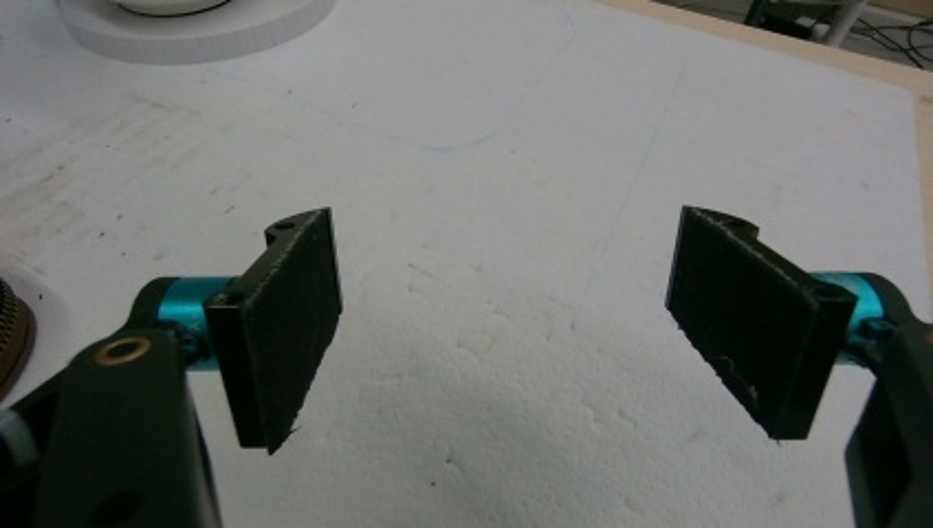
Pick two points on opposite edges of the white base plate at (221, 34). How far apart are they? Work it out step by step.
Real size ≈ 12.9 cm
Opposite edges: (71, 31), (302, 31)
Apparent size = 302 − 71 = 231 px
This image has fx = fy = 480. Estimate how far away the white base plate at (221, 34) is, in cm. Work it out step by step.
Depth = focal length × real size ÷ apparent size = 480 × 12.9 ÷ 231 = 26.8 cm
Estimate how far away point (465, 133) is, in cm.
23.8
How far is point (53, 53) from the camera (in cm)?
27.3
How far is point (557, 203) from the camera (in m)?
0.21
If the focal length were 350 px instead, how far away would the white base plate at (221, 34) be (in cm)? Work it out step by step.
Depth = focal length × real size ÷ apparent size = 350 × 12.9 ÷ 231 = 19.5 cm
